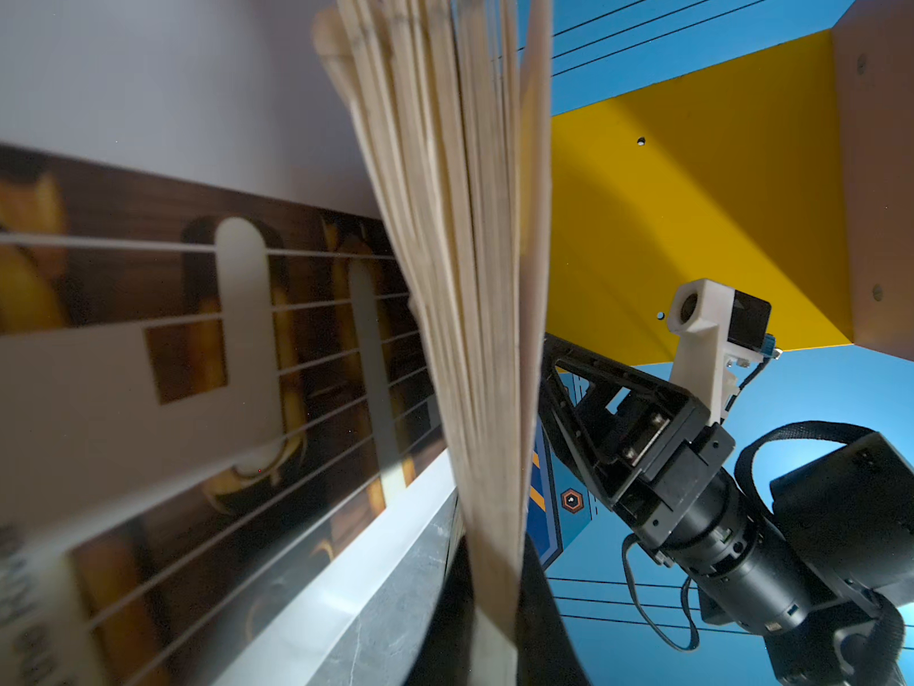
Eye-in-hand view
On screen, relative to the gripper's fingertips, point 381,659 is lower.
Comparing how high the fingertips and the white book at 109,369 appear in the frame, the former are lower.
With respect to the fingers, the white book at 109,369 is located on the left.
